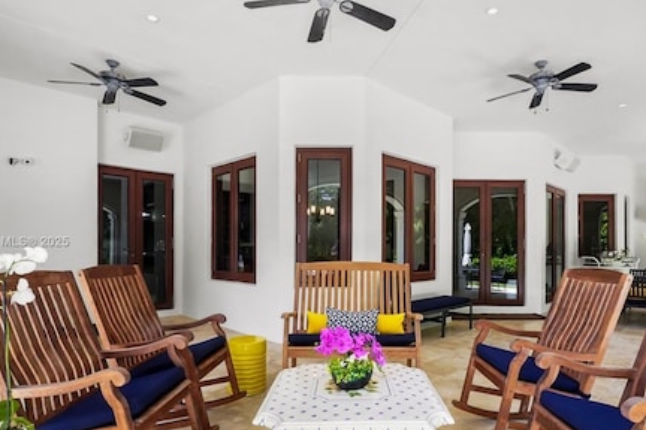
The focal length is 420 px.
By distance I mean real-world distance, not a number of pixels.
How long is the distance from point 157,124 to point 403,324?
5.02 m

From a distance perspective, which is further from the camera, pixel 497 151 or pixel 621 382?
pixel 497 151

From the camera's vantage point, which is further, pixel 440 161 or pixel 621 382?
pixel 440 161

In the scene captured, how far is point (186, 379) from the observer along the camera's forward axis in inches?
88.8

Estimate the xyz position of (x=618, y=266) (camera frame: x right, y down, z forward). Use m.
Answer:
(5.30, 0.92, 7.00)

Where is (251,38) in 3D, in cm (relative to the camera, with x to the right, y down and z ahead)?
(-63, -162, 403)

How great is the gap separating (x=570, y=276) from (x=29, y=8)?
463 cm

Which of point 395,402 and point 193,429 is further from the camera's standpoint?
point 193,429

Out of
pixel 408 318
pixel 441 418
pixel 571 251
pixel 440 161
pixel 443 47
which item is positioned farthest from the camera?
pixel 571 251

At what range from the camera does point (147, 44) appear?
4.23m

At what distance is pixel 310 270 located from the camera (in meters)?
3.54

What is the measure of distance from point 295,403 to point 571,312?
1.79m

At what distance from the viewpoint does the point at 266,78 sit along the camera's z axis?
16.1ft

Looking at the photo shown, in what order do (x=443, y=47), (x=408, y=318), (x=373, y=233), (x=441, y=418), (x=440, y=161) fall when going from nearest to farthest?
1. (x=441, y=418)
2. (x=408, y=318)
3. (x=443, y=47)
4. (x=373, y=233)
5. (x=440, y=161)

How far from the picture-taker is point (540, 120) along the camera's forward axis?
241 inches

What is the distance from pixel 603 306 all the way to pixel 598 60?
311cm

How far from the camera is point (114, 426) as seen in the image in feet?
5.54

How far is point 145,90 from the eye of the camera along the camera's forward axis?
17.9ft

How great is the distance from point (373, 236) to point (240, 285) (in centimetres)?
184

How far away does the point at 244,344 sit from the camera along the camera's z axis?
3.15 meters

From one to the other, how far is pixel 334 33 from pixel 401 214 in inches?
93.7

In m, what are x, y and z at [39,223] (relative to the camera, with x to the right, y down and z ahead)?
(-3.40, 0.12, 5.35)

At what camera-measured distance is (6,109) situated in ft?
17.1
